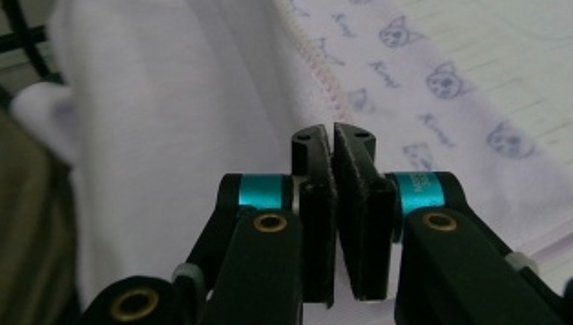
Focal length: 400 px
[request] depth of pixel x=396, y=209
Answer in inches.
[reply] 3.3 inches
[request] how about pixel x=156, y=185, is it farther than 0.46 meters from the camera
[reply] nope
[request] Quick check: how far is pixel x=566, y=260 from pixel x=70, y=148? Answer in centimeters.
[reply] 33.9 centimeters
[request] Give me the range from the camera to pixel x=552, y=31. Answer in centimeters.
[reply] 26.1 centimeters
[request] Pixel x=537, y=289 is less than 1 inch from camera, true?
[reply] nope
